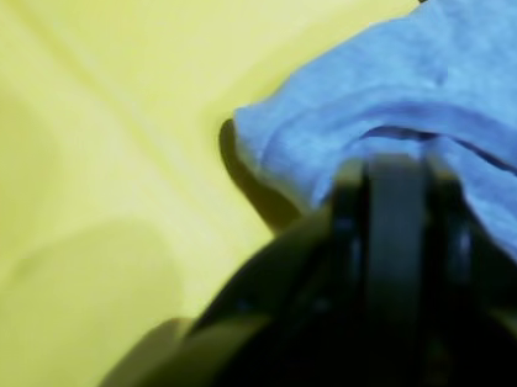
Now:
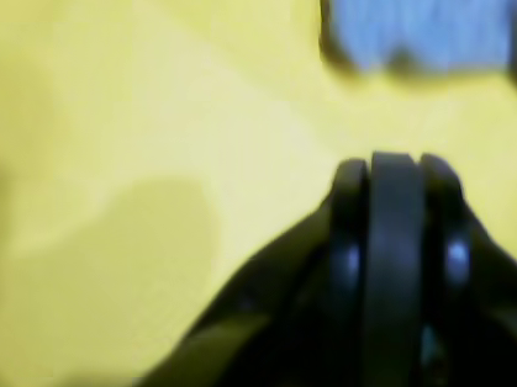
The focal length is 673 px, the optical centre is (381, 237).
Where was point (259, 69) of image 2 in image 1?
[61, 42]
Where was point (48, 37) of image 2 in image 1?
out of view
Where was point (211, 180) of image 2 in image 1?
out of view
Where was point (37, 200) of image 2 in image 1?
out of view
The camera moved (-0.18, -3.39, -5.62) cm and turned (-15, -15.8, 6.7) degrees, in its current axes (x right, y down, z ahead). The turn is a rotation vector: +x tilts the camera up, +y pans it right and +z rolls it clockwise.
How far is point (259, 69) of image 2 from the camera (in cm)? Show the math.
Match in image 1: (61, 42)
Lens distortion: small
With the camera's turn undone = (61, 42) rotated by (15, 15.8, -6.7) degrees = (216, -109)
Disparity in y = -109 - 69 = -178 px
Pixels from centre = -109 - 237 = -346 px
Depth = (focal length · move down - pixels from centre · move ahead) / disparity = (673 · (-3.39) - (-346) · (-5.62)) / (-178) = (-2281.47 - 1944.52) / (-178) = -4225.99 / (-178) = 23.7 cm
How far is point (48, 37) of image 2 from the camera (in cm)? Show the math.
Match in image 1: out of view, so can't triangulate
Depth ≈ 21.6 cm
